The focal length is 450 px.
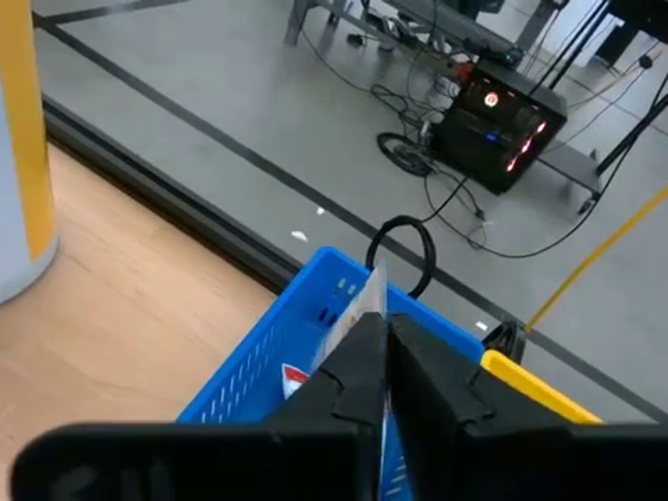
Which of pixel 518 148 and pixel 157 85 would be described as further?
pixel 518 148

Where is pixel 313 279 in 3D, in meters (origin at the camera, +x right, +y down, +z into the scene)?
(-0.012, 0.017, 0.264)

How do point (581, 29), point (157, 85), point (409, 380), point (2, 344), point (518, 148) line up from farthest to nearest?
1. point (581, 29)
2. point (518, 148)
3. point (157, 85)
4. point (2, 344)
5. point (409, 380)

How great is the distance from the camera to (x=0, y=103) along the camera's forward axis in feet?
0.548

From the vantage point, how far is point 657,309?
7.056 feet

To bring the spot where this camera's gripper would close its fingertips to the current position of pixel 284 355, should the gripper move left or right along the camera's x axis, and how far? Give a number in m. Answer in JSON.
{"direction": "left", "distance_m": 0.042}

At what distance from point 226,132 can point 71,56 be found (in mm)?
678

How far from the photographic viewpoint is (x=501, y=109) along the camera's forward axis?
210.2 centimetres

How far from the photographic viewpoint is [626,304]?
2.080 metres

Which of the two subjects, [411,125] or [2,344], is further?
[411,125]

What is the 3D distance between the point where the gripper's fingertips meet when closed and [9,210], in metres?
0.186

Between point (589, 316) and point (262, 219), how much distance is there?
4.754 ft

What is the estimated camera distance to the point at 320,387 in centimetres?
6.7

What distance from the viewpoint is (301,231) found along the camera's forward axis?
160.7cm

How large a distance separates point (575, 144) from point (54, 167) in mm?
3023

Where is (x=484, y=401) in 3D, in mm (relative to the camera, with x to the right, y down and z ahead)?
(21, 21, 62)

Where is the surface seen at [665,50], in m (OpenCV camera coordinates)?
(1.497, -0.901, 1.984)

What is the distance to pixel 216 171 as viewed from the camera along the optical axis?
5.415 feet

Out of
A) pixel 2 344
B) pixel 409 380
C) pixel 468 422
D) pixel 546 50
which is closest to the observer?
pixel 468 422

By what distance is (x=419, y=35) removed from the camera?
265.6 cm

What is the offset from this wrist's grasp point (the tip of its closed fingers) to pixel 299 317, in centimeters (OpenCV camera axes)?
(-3.3, 2.2, 16.7)

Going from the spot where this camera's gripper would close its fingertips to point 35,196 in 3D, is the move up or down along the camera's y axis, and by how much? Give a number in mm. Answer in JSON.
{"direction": "up", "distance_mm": 45}

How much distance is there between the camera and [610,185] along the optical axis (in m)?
2.908

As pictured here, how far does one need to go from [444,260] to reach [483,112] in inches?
32.91

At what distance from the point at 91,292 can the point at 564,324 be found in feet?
6.271

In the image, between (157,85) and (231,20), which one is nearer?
(157,85)

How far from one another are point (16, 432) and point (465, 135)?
228.1 centimetres
